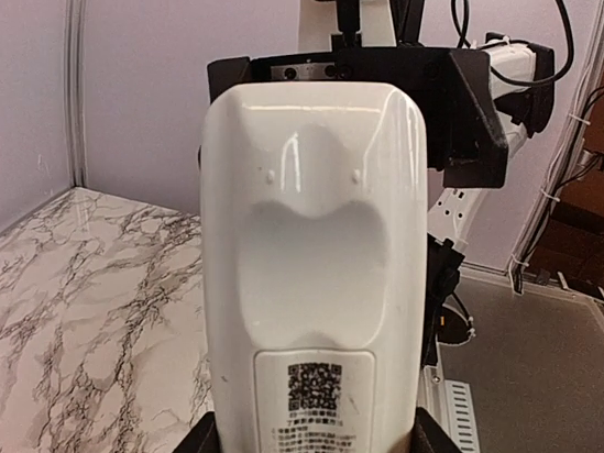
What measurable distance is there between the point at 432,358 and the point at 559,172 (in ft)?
1.410

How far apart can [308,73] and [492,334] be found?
54.1 cm

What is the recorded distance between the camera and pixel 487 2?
0.486 meters

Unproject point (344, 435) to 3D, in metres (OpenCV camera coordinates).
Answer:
(0.009, 0.046, 0.072)

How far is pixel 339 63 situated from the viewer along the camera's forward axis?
15.9 cm

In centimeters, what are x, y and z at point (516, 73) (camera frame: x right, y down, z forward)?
(23.8, -17.3, 34.4)

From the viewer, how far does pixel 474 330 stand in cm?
54.3

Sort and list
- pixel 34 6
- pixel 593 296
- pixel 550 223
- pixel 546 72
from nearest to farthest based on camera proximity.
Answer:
1. pixel 546 72
2. pixel 34 6
3. pixel 593 296
4. pixel 550 223

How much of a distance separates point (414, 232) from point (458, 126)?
3.63 inches

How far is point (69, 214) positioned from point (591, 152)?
1.024 metres

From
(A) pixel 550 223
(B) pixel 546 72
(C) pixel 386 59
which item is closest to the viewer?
(C) pixel 386 59

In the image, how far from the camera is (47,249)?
21.54 inches

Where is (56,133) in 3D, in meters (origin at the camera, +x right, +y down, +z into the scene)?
(-0.548, -0.210, 0.690)

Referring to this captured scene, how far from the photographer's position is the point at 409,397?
0.077m

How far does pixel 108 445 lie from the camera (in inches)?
11.70

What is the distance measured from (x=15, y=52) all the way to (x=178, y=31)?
1.077 ft

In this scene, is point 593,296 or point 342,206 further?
point 593,296

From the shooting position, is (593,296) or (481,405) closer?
(481,405)

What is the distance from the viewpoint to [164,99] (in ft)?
2.256

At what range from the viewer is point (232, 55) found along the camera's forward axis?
0.627m

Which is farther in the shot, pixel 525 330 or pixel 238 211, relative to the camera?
pixel 525 330

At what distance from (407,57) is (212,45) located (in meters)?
0.579

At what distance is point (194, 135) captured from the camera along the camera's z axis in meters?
0.711
